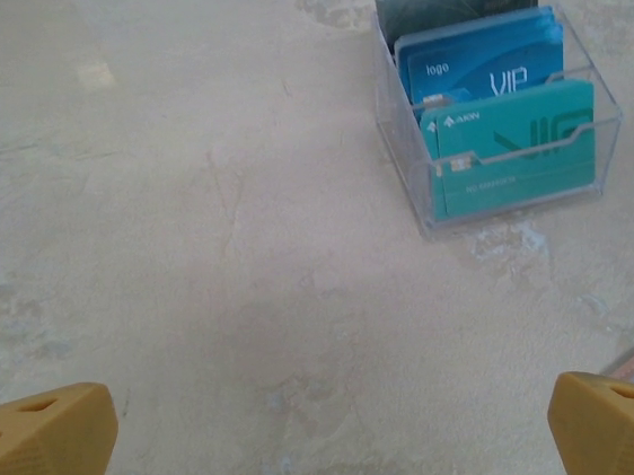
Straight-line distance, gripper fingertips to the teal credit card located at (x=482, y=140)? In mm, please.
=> The teal credit card located at (x=482, y=140) is 176 millimeters away.
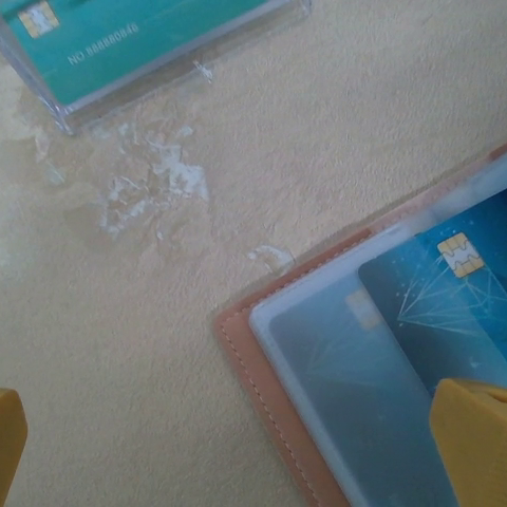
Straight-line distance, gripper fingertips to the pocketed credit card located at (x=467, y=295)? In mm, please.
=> The pocketed credit card located at (x=467, y=295) is 73 millimeters away.
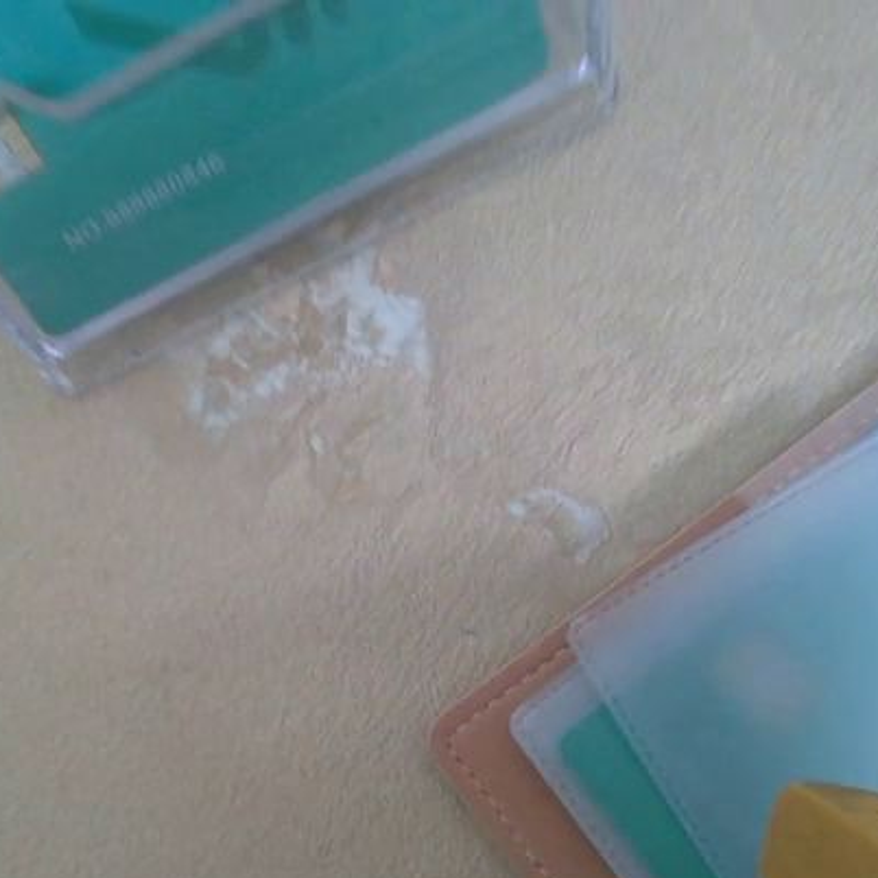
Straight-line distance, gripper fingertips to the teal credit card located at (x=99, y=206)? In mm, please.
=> The teal credit card located at (x=99, y=206) is 94 millimeters away.
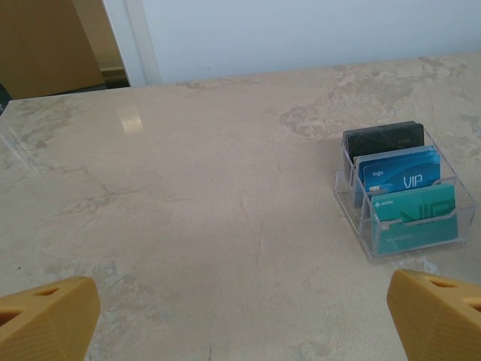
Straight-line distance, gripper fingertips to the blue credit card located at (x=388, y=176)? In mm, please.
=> The blue credit card located at (x=388, y=176) is 259 millimeters away.
